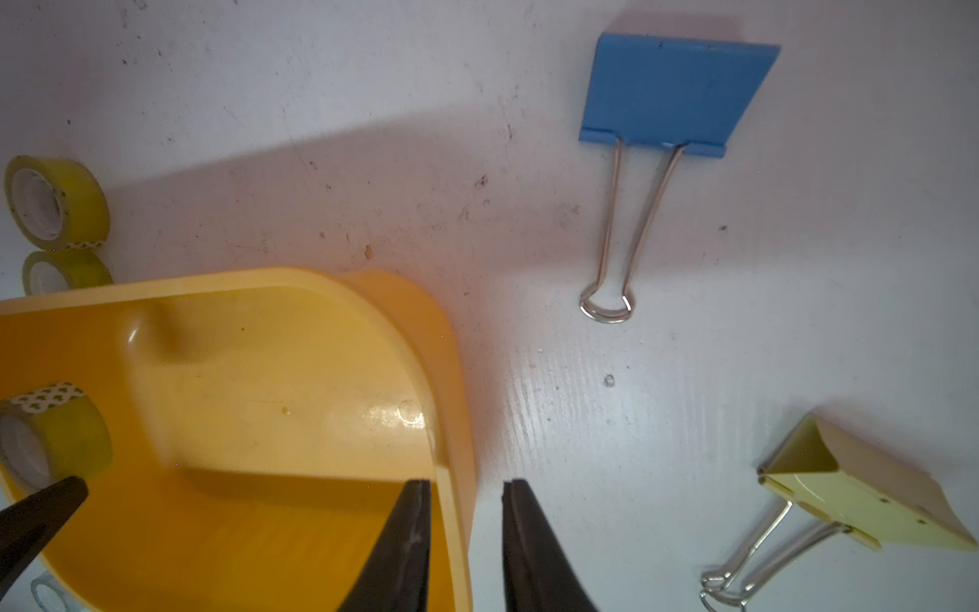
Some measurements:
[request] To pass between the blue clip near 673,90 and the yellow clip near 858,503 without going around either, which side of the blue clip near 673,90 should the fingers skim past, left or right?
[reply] right
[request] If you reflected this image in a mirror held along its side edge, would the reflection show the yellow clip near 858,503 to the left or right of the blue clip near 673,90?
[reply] left
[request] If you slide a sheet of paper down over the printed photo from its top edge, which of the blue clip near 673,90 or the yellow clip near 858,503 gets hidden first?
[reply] the blue clip
